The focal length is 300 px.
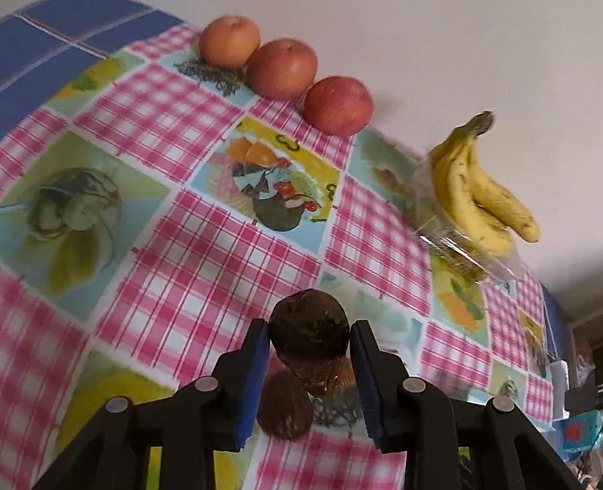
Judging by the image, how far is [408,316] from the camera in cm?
26.1

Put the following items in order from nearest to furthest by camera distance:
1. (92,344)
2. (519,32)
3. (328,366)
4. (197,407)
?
(197,407) → (328,366) → (92,344) → (519,32)

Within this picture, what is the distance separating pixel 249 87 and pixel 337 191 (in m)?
0.164

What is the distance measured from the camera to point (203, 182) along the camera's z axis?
0.223 meters

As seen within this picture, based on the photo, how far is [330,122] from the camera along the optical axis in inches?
12.35

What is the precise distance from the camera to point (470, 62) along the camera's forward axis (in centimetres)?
29.5

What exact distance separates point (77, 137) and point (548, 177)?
607mm

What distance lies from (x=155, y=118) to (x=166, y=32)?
195 millimetres

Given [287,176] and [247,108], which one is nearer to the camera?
[287,176]

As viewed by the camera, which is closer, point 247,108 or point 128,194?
point 128,194

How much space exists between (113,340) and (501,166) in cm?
51.0

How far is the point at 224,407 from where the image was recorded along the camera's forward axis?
0.068 metres

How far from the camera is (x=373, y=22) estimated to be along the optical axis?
298mm

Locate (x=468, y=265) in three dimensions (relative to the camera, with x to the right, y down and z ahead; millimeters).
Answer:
(203, 25, 329)

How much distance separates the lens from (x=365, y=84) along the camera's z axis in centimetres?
36.4

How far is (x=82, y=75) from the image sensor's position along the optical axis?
0.207 metres

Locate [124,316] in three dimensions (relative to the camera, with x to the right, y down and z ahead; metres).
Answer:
(-0.107, 0.043, 0.156)

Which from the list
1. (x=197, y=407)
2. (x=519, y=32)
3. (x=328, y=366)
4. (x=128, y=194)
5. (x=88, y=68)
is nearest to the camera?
(x=197, y=407)

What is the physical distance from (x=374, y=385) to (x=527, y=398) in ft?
1.390

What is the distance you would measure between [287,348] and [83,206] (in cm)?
17.2

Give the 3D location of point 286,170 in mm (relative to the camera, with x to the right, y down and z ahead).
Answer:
(-14, -67, 270)

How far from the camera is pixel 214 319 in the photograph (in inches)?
7.29

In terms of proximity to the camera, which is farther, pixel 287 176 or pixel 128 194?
pixel 287 176
